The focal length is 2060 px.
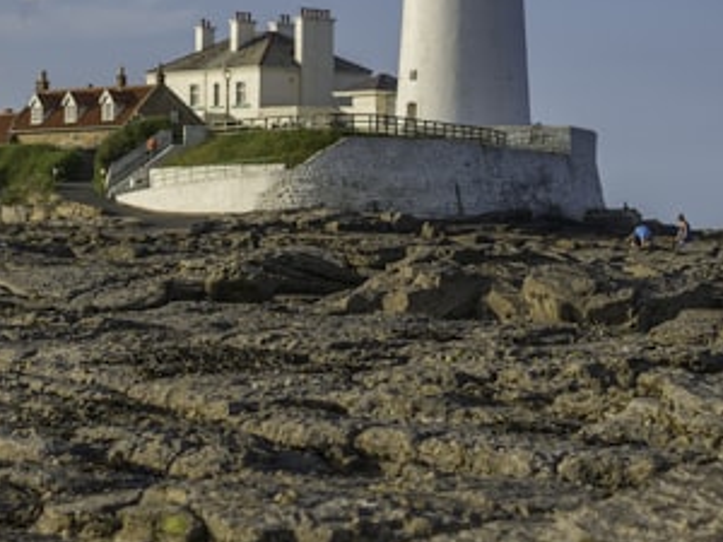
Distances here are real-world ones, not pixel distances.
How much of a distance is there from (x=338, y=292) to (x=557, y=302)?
8.19 ft

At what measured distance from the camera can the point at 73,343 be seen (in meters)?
8.44

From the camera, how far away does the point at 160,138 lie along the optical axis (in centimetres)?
5411

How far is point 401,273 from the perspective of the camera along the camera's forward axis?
11.6 meters

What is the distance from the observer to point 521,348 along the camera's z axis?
8059 mm

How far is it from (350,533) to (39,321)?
22.0 ft

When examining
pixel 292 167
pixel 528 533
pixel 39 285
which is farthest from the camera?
pixel 292 167

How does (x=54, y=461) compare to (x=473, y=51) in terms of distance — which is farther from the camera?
(x=473, y=51)

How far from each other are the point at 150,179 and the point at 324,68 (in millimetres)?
14792

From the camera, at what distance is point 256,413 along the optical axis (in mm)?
6138

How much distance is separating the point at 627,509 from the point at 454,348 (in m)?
4.03

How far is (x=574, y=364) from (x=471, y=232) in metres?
28.6

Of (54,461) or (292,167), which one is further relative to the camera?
(292,167)

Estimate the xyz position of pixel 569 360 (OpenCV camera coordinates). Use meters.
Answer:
(0.74, 0.31, 7.38)

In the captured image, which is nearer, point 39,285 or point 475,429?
point 475,429

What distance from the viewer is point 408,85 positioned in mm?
48355

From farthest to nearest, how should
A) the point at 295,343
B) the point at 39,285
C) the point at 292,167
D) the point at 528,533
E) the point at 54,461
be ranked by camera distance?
the point at 292,167
the point at 39,285
the point at 295,343
the point at 54,461
the point at 528,533

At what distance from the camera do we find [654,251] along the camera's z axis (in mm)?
25714

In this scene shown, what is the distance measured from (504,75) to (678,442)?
1685 inches

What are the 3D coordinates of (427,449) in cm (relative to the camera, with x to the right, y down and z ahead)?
(17, 46, 534)

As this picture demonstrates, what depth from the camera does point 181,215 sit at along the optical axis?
44973 mm

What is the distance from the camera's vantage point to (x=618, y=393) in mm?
6284

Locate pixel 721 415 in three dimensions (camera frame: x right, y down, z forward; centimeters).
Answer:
(92, 37, 533)
